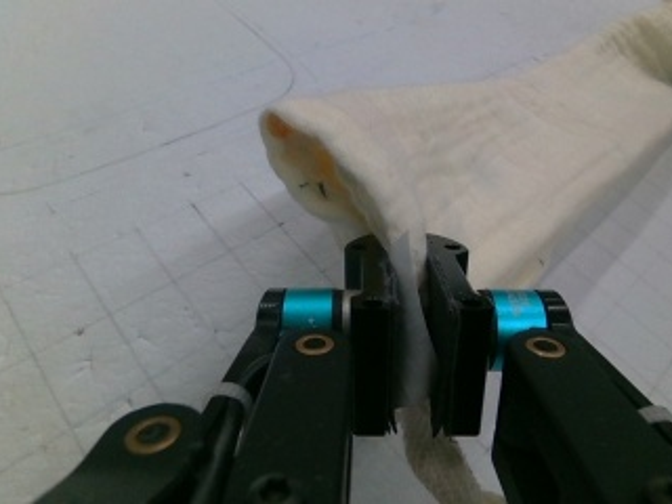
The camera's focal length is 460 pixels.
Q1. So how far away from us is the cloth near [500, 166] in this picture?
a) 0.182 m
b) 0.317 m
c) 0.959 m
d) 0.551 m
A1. a)

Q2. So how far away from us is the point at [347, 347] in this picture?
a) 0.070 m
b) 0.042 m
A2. a)

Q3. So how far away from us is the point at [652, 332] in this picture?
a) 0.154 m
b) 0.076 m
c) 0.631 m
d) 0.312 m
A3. a)

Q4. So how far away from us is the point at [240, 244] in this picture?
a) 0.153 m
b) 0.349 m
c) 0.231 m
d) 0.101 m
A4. a)

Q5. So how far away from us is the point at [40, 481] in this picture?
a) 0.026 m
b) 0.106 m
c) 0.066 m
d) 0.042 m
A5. b)

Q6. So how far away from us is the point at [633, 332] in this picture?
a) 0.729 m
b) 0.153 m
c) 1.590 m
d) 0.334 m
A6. b)

